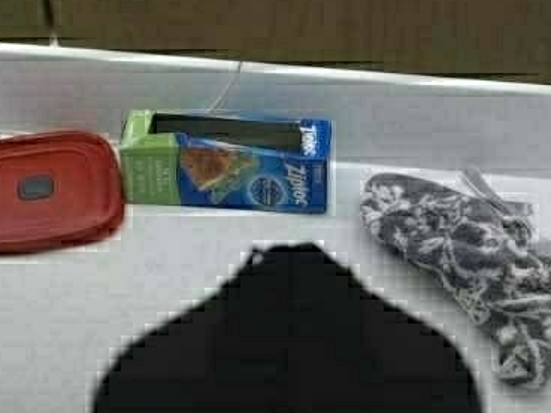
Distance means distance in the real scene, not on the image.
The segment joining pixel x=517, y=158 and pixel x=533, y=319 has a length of 21.4 centimetres.
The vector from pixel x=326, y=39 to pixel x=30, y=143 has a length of 52.5 centimetres.
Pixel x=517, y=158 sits 87.8 centimetres from the camera.
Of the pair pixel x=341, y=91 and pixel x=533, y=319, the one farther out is pixel x=341, y=91.
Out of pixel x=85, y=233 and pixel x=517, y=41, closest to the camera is pixel x=517, y=41.
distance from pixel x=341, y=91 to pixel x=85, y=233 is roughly 25.6 centimetres
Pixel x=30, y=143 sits 91.8 centimetres from the camera.
